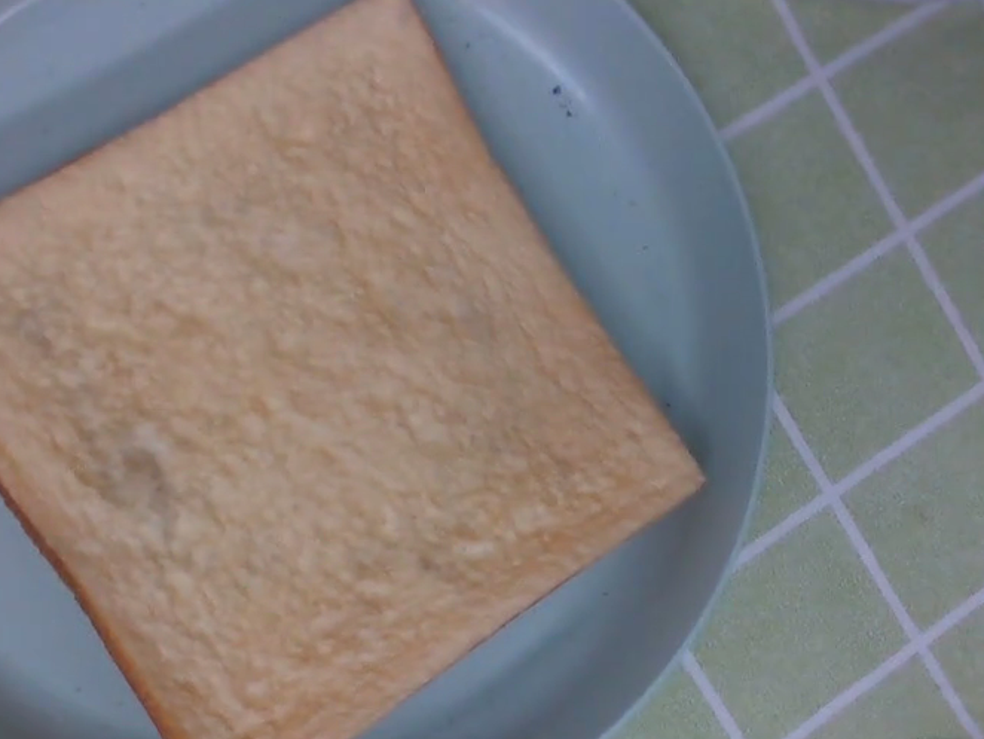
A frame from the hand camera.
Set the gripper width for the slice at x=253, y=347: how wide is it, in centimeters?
10.9 centimeters.
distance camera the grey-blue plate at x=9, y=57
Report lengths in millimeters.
251 millimeters.
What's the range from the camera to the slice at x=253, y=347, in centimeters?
24.4 centimeters.
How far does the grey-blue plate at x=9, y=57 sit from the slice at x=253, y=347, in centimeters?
7.2 centimeters.
